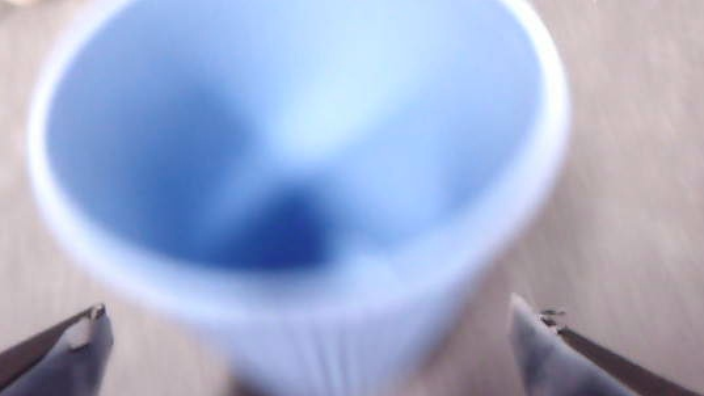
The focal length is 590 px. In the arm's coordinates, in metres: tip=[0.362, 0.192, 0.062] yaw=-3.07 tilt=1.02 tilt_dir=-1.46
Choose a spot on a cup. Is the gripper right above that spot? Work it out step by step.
Cup: pixel (304, 156)
Where the gripper would land: (321, 388)
Gap right in the image ≈ -0.002 m
Gap up in the image ≈ 0.040 m
Image right, in the arm's axes = (cos(yaw), sin(yaw)) = (cos(-3.07), sin(-3.07)) = (-0.997, -0.072)
Image up, in the arm's axes = (-sin(yaw), cos(yaw)) = (0.072, -0.997)
Move = gap right × image right + gap up × image up = -0.002 × (-0.997, -0.072) + 0.040 × (0.072, -0.997) = (0.005, -0.040) m
Target = tip + move = (0.362, 0.192) + (0.005, -0.040) = (0.367, 0.152) m
Length of the move = √(0.005² + (-0.040)²) = 0.040 m
Lined up (within 0.02 m)? 0.040 ≥ 0.02, so no
